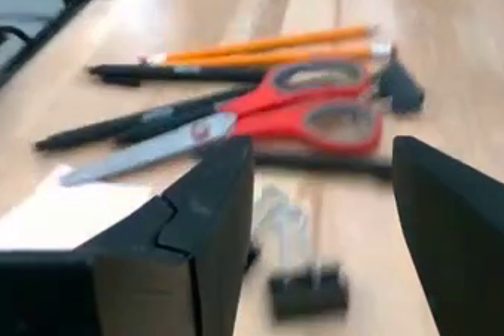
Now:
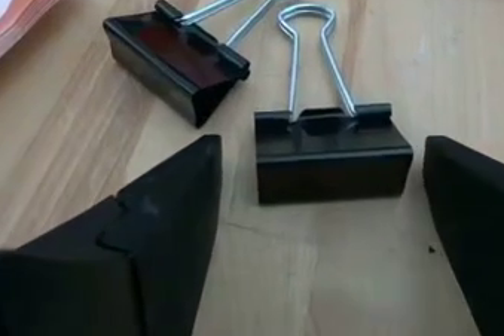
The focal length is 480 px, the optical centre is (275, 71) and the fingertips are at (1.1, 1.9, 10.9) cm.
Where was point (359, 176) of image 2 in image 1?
[325, 306]
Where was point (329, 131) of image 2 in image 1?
[307, 284]
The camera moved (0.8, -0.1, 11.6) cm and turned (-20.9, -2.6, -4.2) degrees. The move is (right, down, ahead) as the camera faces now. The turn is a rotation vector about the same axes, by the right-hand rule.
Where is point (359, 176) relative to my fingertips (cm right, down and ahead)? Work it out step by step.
Match in image 1: (325, 306)
Lens distortion: too large to triangulate
Depth ≈ 10.2 cm
Right of the camera = (x − centre x) × depth ÷ focal length = (359 − 275) × 10.2 ÷ 480 = 1.8 cm
Down from the camera = (y − centre y) × depth ÷ focal length = (176 − 71) × 10.2 ÷ 480 = 2.2 cm
Offset = (right, down, depth) − fingertips = (1.8, 2.2, 10.2) − (1.1, 1.9, 10.9) = (0.7, 0.3, -0.7) cm
Is that point where the fingertips would close? yes
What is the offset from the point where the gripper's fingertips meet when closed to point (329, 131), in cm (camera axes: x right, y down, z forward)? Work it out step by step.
Match in image 1: (307, 284)
Lens distortion: small, but there's too little parallax to triangulate reliably
Depth ≈ 10.8 cm
Right of the camera = (x − centre x) × depth ÷ focal length = (329 − 275) × 10.8 ÷ 480 = 1.2 cm
Down from the camera = (y − centre y) × depth ÷ focal length = (131 − 71) × 10.8 ÷ 480 = 1.4 cm
Offset = (right, down, depth) − fingertips = (1.2, 1.4, 10.8) − (1.1, 1.9, 10.9) = (0.1, -0.5, -0.1) cm
Is that point where the fingertips would close? yes
